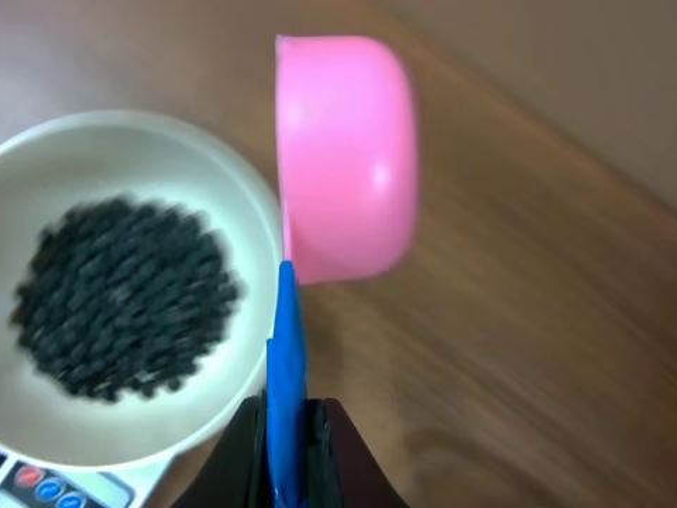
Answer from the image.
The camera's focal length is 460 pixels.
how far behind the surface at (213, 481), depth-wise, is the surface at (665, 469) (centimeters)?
Around 31.1 cm.
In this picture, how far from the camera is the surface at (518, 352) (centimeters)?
Around 36.4 cm.
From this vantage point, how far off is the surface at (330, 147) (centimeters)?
Around 12.1 cm.
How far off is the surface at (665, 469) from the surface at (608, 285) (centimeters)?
Around 14.2 cm.
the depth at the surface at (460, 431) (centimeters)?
Around 33.7 cm.
